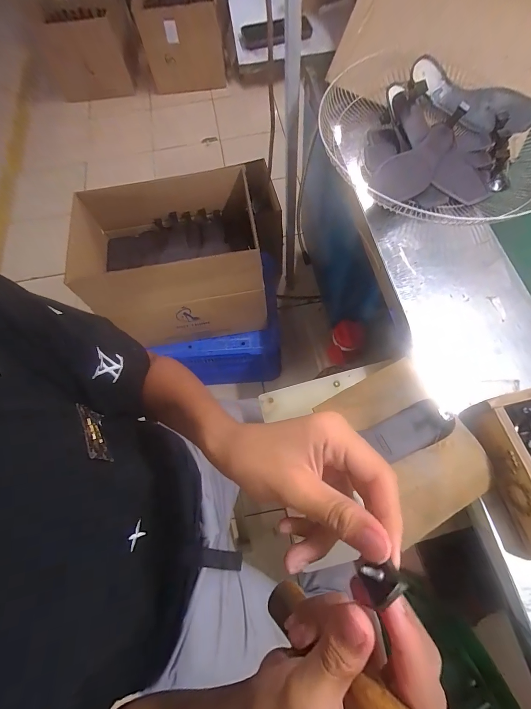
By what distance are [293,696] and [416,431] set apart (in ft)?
0.955

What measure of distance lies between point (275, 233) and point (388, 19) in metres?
0.717

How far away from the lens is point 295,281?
1405 mm

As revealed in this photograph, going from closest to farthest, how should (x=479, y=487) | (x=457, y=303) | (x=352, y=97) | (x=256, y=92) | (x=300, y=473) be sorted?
(x=300, y=473)
(x=479, y=487)
(x=457, y=303)
(x=352, y=97)
(x=256, y=92)

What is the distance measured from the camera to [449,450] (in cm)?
37.8

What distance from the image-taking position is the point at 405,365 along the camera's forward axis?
403 mm

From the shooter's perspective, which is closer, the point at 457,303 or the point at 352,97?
the point at 457,303

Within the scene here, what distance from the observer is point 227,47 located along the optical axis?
1804mm

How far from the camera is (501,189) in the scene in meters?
0.551

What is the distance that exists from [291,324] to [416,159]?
93.8 centimetres

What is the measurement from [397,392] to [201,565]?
0.365 meters

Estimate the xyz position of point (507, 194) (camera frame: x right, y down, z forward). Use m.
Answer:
(0.417, -0.276, 0.548)

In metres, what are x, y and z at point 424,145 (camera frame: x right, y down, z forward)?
(0.280, -0.368, 0.561)

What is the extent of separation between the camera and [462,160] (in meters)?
0.581

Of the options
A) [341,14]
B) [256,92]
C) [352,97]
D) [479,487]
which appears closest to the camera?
[479,487]

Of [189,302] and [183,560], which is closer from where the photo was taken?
[183,560]

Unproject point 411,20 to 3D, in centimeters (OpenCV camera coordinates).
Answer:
(26.5, -60.7, 57.7)

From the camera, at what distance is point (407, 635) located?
0.488 ft

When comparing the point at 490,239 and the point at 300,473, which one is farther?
the point at 490,239

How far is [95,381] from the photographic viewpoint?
12.07 inches

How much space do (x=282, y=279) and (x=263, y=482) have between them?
1.280 metres

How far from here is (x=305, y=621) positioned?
19.9 centimetres

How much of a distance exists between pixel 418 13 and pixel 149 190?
674 millimetres
